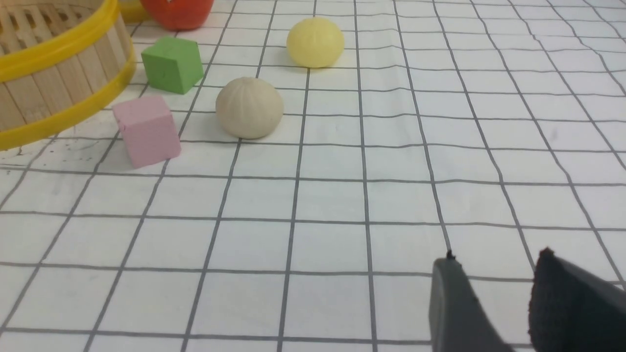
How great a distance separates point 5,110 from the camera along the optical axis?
328mm

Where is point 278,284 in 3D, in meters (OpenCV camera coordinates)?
(-0.020, 0.062, 0.253)

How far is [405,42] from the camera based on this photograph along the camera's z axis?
0.47 meters

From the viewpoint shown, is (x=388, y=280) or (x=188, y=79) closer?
(x=388, y=280)

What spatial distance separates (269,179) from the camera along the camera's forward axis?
0.32m

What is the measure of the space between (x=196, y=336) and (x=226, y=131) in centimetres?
17.6

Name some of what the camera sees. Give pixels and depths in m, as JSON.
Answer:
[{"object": "pale yellow bun", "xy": [314, 42], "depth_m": 0.410}]

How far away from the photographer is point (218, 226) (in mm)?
285

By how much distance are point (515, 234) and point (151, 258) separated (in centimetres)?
22.5

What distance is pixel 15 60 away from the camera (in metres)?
0.32

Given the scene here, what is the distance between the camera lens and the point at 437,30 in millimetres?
494

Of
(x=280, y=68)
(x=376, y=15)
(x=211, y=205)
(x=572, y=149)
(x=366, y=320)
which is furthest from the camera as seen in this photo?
(x=376, y=15)

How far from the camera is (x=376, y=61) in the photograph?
443 mm

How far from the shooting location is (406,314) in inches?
9.35

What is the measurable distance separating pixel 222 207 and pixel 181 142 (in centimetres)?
8.2

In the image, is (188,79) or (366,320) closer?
(366,320)

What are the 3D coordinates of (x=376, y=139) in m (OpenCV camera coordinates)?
(0.051, -0.029, 0.351)

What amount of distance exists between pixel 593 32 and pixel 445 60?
188 mm
